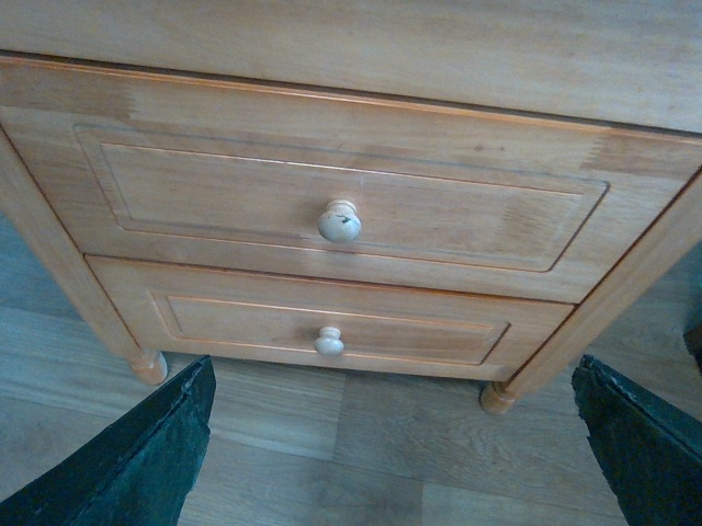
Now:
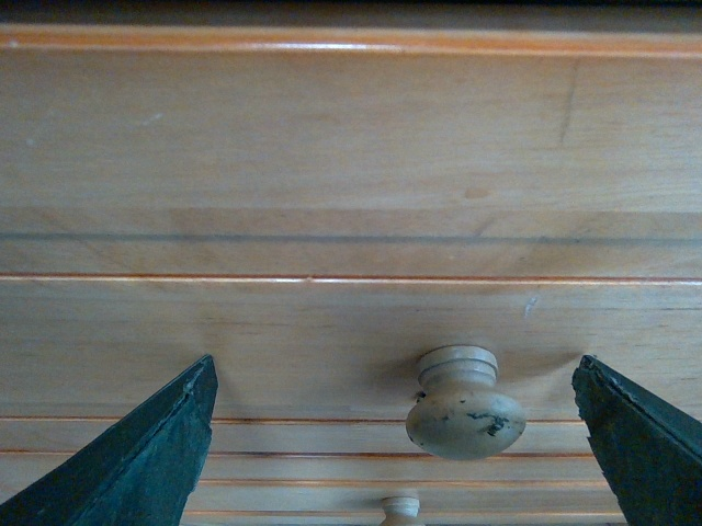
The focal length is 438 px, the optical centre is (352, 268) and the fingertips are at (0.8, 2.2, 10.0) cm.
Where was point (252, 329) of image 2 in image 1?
[264, 183]
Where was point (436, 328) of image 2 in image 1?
[331, 189]
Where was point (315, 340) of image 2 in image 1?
[287, 191]
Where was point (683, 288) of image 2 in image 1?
[411, 178]
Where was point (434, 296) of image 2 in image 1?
[328, 173]
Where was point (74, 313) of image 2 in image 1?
[200, 170]
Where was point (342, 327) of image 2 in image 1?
[297, 185]
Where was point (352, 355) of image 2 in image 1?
[301, 200]
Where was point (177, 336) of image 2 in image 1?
[236, 185]
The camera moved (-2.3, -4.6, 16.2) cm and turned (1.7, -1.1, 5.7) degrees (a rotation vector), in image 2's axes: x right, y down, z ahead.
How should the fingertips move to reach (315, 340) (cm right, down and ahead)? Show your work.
Same point in image 1: (287, 191)
Lens distortion: small
With the camera's turn undone = (287, 191) rotated by (-1.7, 1.1, -5.7) degrees = (289, 211)
Disparity in y = 211 - 340 = -129 px
Pixels from centre = 211 - 268 = -57 px
Depth = (focal length · move down - pixels from centre · move ahead) / disparity = (438 · (-4.6) - (-57) · 16.2) / (-129) = (-2014.8 - (-923.4)) / (-129) = -1091.4 / (-129) = 8.5 cm
Right of the camera = (x - centre x) · depth / focal length = (315 - 352) · 8.5 / 438 = -0.7 cm
Down from the camera = (y - centre y) · depth / focal length = (340 - 268) · 8.5 / 438 = 1.4 cm
From the fingertips = (right, down, depth) - fingertips = (-0.7, 1.4, 8.5) - (0.8, 2.2, 10.0) = (-1.5, -0.8, -1.5) cm
Between the fingers? maybe
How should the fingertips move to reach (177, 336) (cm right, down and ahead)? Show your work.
Same point in image 1: (236, 185)
Lens distortion: small
With the camera's turn undone = (236, 185) rotated by (-1.7, 1.1, -5.7) degrees = (239, 210)
Disparity in y = 210 - 336 = -126 px
Pixels from centre = 210 - 268 = -58 px
Depth = (focal length · move down - pixels from centre · move ahead) / disparity = (438 · (-4.6) - (-58) · 16.2) / (-126) = (-2014.8 - (-939.6)) / (-126) = -1075.2 / (-126) = 8.5 cm
Right of the camera = (x - centre x) · depth / focal length = (177 - 352) · 8.5 / 438 = -3.4 cm
Down from the camera = (y - centre y) · depth / focal length = (336 - 268) · 8.5 / 438 = 1.3 cm
From the fingertips = (right, down, depth) - fingertips = (-3.4, 1.3, 8.5) - (0.8, 2.2, 10.0) = (-4.2, -0.9, -1.5) cm
Between the fingers? maybe
